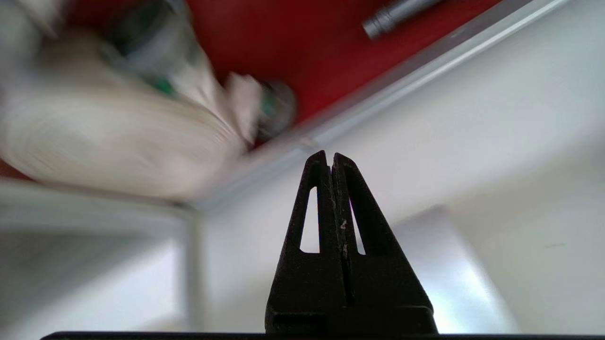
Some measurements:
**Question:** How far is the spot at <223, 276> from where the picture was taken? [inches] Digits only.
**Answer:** 18.9

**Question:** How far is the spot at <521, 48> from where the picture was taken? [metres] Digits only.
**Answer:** 0.364

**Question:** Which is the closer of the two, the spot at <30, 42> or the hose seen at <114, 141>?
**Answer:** spot at <30, 42>

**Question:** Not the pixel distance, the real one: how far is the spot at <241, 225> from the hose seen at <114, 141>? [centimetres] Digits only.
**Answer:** 21.2

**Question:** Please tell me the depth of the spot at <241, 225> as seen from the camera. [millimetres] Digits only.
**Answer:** 485

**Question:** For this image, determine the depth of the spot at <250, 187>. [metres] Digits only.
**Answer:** 0.490

